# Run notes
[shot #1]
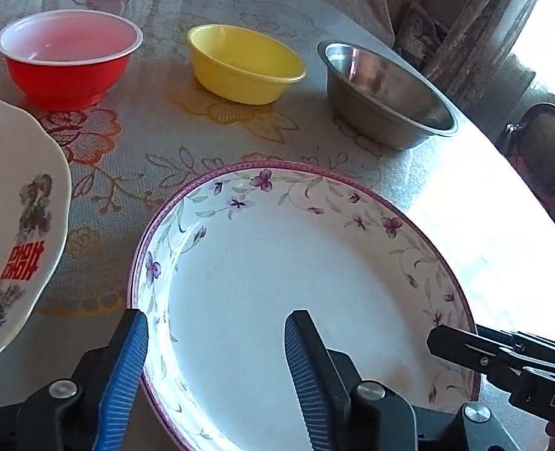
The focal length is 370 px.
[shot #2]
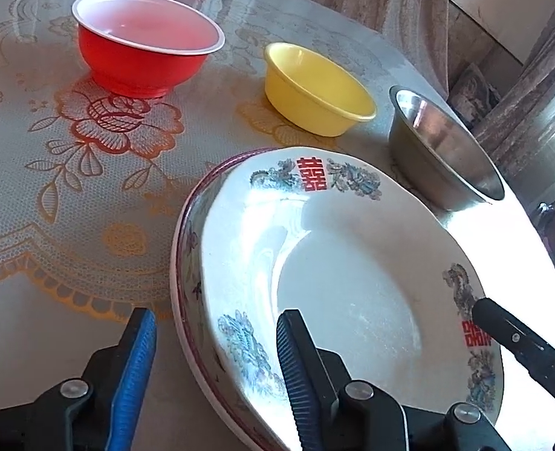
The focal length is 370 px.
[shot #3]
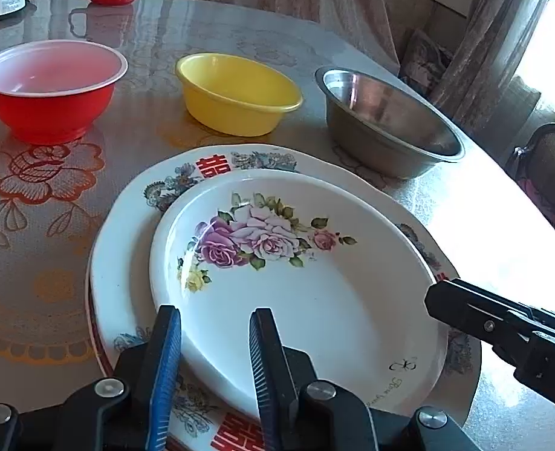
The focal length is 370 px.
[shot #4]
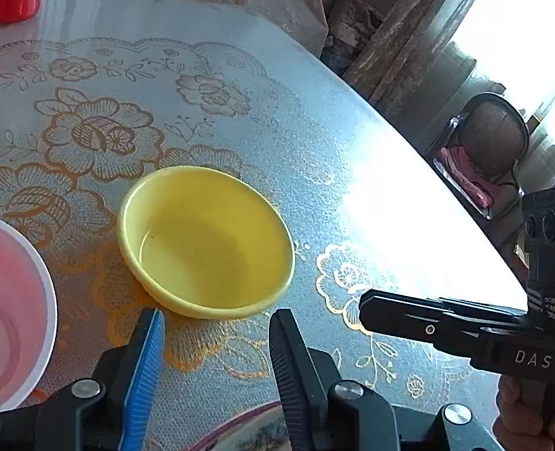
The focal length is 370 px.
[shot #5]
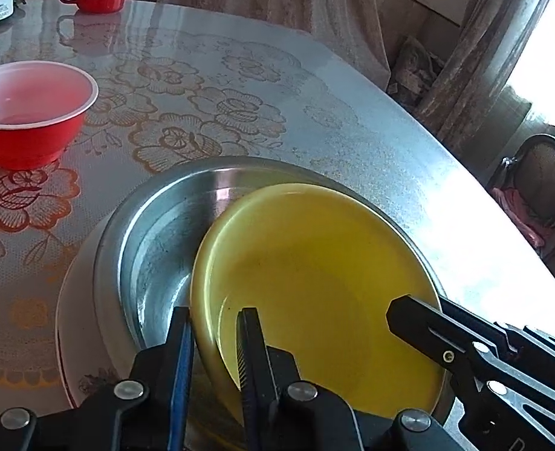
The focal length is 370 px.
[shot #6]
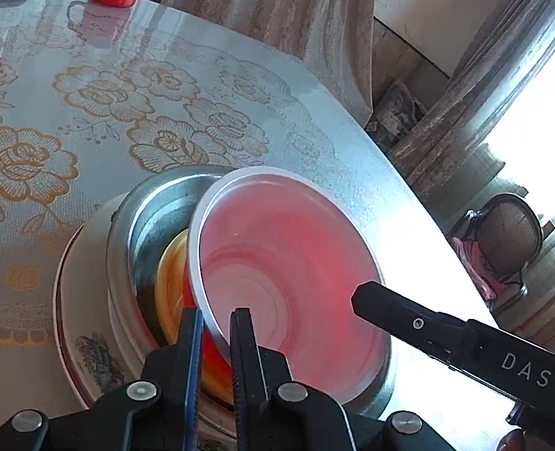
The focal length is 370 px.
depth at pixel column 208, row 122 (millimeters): 421
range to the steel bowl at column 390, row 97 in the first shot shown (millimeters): 410
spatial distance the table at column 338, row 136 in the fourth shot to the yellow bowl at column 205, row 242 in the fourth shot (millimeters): 290
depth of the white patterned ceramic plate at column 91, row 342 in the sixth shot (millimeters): 142
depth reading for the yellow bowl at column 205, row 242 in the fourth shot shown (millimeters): 265
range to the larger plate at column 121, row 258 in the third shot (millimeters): 140
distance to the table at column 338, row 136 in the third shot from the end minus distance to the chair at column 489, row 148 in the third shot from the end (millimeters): -1405
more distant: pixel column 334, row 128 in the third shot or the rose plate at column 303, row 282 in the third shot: pixel column 334, row 128 in the third shot
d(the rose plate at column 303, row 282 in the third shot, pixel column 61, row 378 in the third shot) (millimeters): 128
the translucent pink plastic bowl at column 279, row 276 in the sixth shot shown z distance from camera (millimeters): 207
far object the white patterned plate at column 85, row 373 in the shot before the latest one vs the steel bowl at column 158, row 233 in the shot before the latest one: steel bowl
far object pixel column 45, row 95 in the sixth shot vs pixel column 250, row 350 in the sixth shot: pixel column 45, row 95 in the sixth shot
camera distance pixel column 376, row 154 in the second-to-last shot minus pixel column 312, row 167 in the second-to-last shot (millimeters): 87
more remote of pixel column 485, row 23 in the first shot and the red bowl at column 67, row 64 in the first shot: pixel column 485, row 23 in the first shot
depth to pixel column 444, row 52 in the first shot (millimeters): 2099
